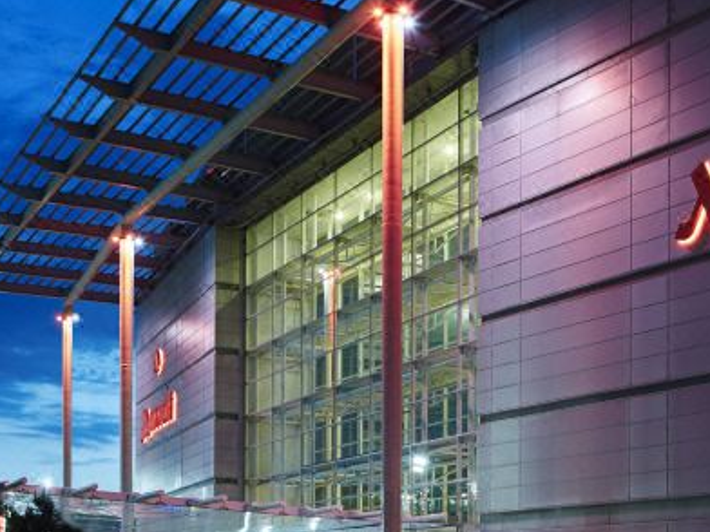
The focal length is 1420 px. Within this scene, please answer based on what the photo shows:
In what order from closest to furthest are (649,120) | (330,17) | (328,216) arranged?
(649,120), (330,17), (328,216)

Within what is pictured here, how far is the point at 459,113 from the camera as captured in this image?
39.8 meters

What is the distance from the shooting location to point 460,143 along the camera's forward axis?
3965 cm

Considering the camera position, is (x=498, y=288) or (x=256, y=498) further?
(x=256, y=498)

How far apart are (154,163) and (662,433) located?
2722 centimetres

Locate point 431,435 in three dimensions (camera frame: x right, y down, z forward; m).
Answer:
(2.23, 4.87, 40.90)

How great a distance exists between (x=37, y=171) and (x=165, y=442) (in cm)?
1646

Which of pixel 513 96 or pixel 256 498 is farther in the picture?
pixel 256 498

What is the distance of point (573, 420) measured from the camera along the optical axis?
31.9 m

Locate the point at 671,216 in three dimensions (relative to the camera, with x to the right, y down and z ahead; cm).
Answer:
(659, -104, 2924)

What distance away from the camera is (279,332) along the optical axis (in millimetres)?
53113

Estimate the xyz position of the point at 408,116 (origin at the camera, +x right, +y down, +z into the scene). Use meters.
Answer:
(1.62, -4.52, 42.87)

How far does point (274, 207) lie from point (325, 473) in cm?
1074

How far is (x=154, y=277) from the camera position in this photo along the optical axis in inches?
2698

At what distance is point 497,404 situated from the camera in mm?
34830

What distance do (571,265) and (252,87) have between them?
15.3 metres

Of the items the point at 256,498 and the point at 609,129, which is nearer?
the point at 609,129

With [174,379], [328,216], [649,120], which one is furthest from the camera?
[174,379]

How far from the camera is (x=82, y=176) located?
50963 millimetres

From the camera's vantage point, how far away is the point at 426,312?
41921mm

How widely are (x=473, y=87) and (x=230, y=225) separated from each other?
1984 centimetres

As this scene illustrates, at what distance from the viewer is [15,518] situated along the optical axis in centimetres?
3105

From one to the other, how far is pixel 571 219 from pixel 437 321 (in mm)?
9709
